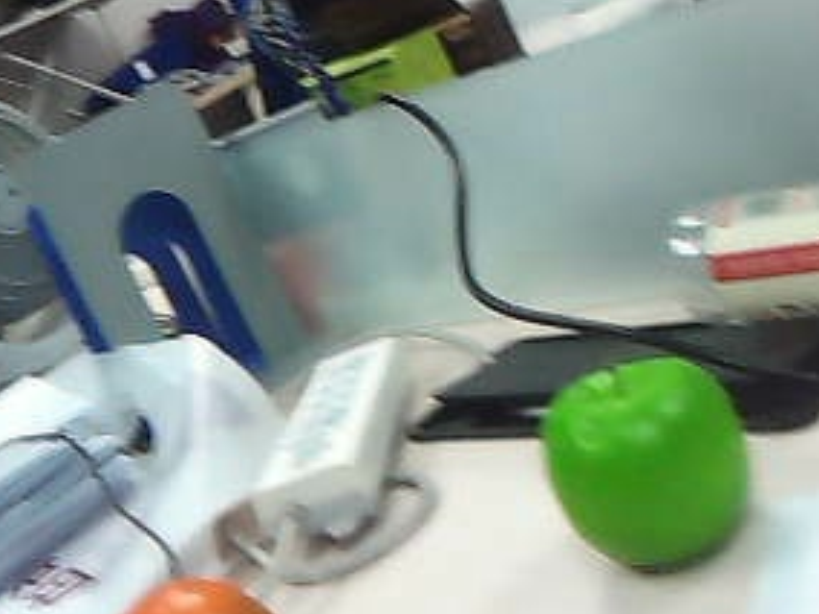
1. If the power strip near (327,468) were pushed directly away from the green apple, would it move to the left or right in the image?
Left.
2. If you swept your gaze across the photo from one side edge to the other, which edge, left or right, should you start from to reach the green apple as early as possible?
Right.
